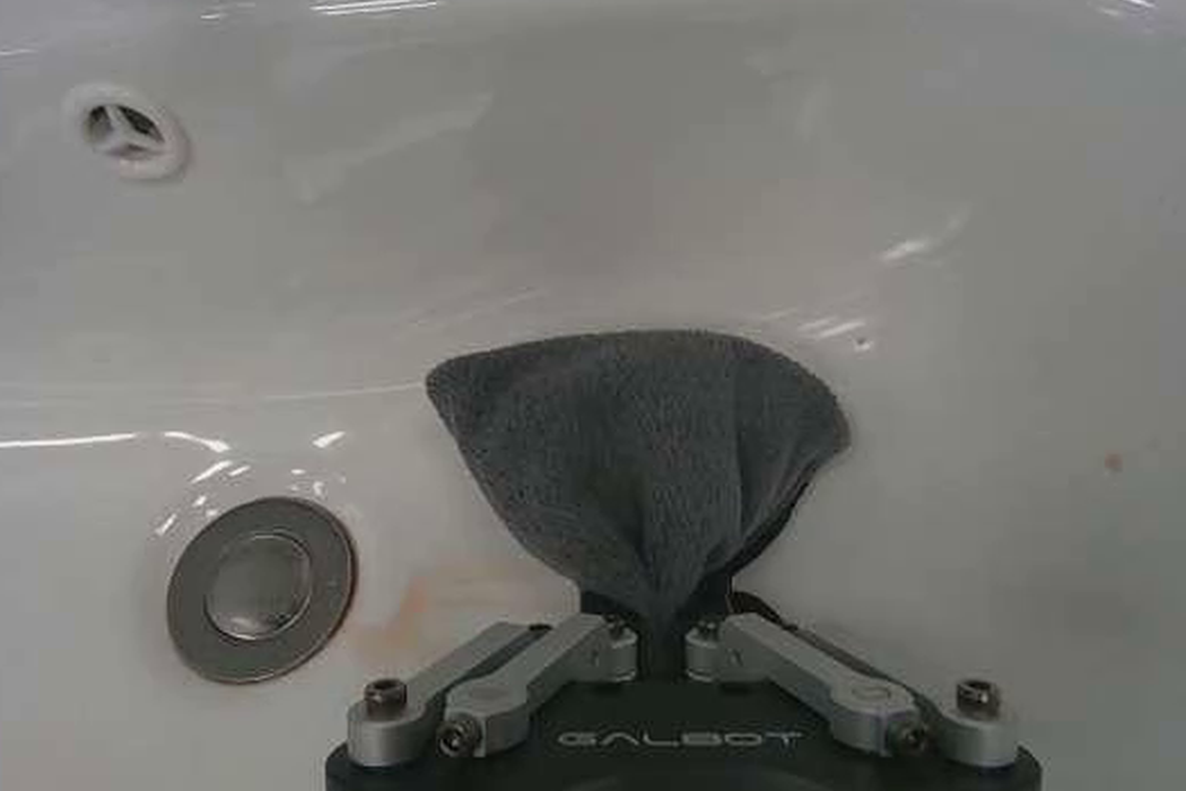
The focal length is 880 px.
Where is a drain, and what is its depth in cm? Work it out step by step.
Pixel: (263, 586)
Edges: (168, 590), (351, 590)
Apparent span = 351 - 168 = 183 px
Actual span ≈ 6.0 cm
Distance from the camera = focal length * actual span / apparent span = 880 * 6.0 / 183 = 28.9 cm
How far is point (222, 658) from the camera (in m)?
0.267
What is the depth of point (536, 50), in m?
0.209
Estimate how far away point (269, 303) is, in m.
0.265
